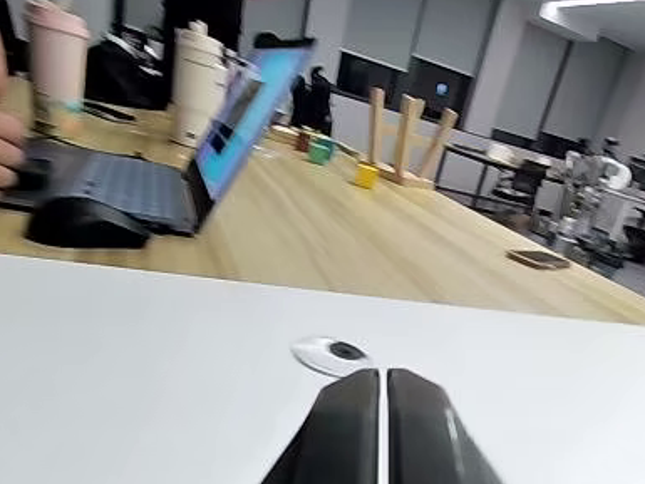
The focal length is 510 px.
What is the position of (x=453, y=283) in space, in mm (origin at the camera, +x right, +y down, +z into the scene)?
(166, 52, 633)

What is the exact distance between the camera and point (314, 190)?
1.000 meters

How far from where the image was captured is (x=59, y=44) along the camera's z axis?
0.927 metres

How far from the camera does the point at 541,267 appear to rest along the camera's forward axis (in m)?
0.864

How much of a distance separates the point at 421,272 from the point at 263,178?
43.5 cm

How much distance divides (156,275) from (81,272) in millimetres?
50

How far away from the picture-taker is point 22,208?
0.509 metres

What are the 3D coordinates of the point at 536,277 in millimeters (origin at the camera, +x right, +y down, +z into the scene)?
(344, 55, 791)

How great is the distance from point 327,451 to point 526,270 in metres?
0.834

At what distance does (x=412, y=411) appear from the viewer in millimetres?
75

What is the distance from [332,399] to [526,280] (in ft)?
2.456

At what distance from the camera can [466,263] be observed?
0.750 metres

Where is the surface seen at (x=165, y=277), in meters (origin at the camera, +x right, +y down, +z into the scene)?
(-0.120, 0.028, 0.400)

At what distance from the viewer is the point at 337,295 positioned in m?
0.451

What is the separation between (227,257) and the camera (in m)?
0.528

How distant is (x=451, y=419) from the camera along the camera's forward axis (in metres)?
0.076

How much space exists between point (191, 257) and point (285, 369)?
0.223 m
